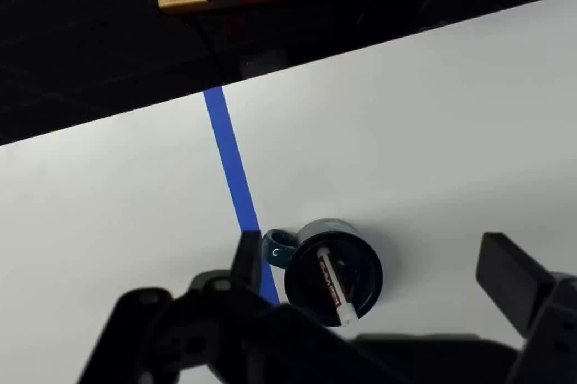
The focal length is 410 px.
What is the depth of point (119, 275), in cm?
51.9
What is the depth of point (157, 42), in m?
1.354
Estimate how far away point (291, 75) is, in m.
0.475
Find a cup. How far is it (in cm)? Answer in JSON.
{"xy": [290, 249], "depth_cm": 43.5}
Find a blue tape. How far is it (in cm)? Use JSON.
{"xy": [216, 105], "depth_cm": 48.2}
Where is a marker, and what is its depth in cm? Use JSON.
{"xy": [342, 300], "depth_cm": 41.8}
